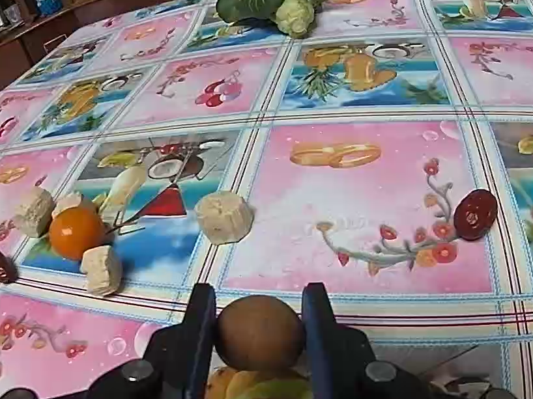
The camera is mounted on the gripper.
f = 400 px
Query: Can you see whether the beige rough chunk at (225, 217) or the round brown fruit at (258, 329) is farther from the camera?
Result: The beige rough chunk
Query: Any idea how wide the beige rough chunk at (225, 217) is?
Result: ~1 inch
